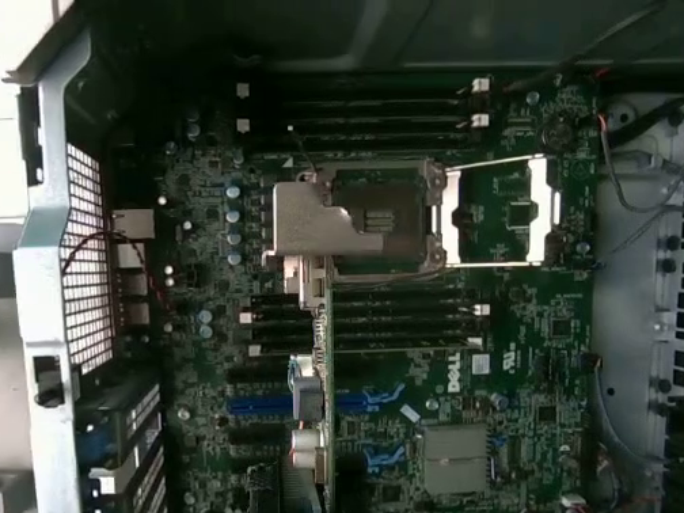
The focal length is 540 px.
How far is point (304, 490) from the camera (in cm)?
14.2
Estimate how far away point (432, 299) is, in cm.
34.6
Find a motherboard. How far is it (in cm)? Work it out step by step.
Location: (459, 356)
Edge pixels: (363, 472), (375, 76)
Span in the image = sqrt((375 - 363)^2 + (472 - 76)^2) = 396 px
True span: about 25.5 cm
Depth = focal length * true span / span in the image = 540 * 25.5 / 396 = 34.8 cm
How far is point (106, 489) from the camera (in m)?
0.246
